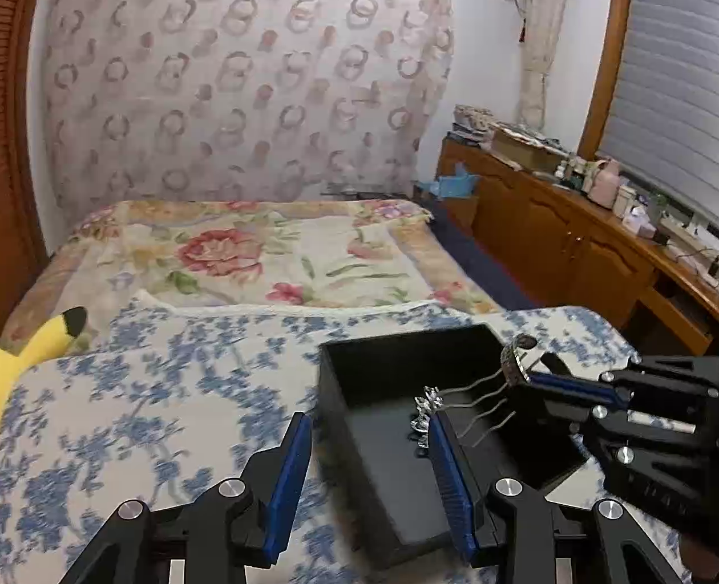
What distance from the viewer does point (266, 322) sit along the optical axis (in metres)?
0.695

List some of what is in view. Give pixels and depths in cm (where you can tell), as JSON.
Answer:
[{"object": "quilt", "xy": [143, 413], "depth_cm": 20.5}, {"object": "silver hair comb", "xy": [431, 410]}, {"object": "black box", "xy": [371, 368], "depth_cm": 22.8}]

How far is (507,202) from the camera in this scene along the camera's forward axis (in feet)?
5.445

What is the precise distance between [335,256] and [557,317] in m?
0.717

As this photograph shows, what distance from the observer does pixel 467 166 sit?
1920mm

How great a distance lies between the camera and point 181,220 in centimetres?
108.6

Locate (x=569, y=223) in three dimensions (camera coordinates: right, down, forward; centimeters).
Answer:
(90.6, -32.2, 131.7)

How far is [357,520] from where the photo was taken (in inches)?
6.69

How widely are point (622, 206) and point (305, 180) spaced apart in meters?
1.684

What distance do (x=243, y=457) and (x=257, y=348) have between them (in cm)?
10.0

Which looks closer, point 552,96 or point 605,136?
point 605,136

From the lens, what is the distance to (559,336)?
355 mm

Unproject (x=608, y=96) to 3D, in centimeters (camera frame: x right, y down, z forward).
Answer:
(133.0, -113.5, 134.8)

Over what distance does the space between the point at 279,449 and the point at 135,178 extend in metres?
2.025

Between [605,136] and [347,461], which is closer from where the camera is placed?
[347,461]

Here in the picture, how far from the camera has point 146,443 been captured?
0.610 feet

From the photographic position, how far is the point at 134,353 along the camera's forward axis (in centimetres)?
24.7

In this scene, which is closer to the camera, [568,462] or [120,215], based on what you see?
[568,462]
